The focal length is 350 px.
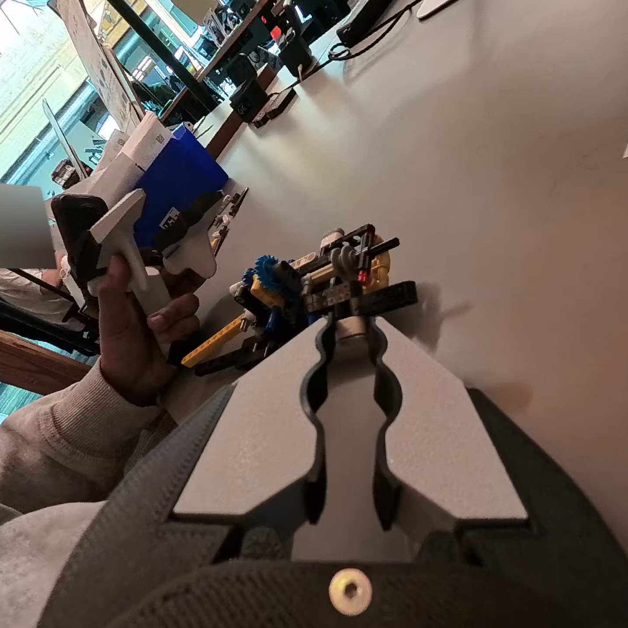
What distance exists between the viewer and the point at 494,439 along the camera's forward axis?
0.072m

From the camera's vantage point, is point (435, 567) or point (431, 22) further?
point (431, 22)

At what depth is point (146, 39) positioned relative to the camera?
1.582 meters

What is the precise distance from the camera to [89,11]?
5.694 m

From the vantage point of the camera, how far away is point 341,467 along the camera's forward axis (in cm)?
16.6

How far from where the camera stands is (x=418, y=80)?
35.3cm

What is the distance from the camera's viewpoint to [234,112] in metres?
0.927

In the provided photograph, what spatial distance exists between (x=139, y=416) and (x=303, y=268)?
0.240 metres

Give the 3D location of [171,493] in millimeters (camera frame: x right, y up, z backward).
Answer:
(-27, -35, -67)

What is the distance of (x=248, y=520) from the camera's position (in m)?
0.061

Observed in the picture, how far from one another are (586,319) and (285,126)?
1.974 ft

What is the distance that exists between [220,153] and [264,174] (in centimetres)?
41.4

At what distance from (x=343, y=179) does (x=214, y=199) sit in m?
0.120

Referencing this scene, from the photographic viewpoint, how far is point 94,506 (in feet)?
0.893

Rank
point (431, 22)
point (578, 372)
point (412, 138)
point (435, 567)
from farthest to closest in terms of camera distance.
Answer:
point (431, 22)
point (412, 138)
point (578, 372)
point (435, 567)

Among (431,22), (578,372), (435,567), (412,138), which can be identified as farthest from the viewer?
(431,22)

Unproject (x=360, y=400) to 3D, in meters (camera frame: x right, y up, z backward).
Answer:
(0.025, -0.047, -0.182)

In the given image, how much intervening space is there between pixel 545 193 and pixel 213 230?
1.602ft

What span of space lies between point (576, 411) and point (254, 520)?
112 mm

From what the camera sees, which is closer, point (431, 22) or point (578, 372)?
point (578, 372)

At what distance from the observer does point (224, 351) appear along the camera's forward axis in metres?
0.322

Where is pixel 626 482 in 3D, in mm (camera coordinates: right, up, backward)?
(93, -50, -90)
